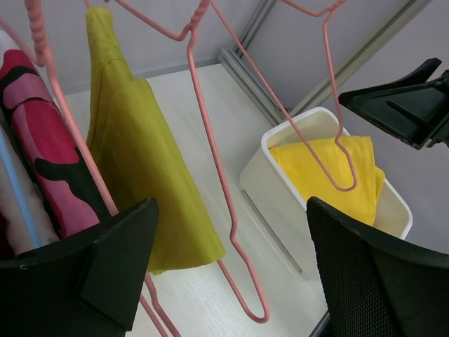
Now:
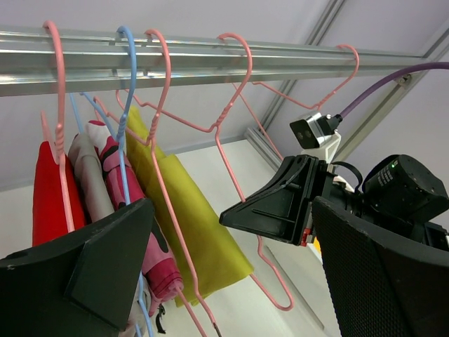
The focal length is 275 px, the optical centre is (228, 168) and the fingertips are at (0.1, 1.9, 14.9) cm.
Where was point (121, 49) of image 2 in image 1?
out of view
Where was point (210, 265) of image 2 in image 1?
[170, 235]
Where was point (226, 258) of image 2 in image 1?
[190, 230]
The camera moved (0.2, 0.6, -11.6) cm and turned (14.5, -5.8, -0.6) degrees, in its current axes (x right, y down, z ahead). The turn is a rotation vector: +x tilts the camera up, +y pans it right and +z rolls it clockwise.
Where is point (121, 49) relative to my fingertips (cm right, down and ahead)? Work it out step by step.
In image 1: out of view, so can't triangulate
Estimated depth ≈ 18.3 cm
Right of the camera = (x - centre x) * depth / focal length = (121 - 228) * 18.3 / 275 = -7.1 cm
Down from the camera = (y - centre y) * depth / focal length = (49 - 168) * 18.3 / 275 = -7.9 cm
Offset = (right, down, depth) - fingertips = (-7.1, -7.9, 18.3) - (0.1, 1.9, 14.9) = (-7.2, -9.8, 3.4) cm
Would the fingertips close on that exact spot? no
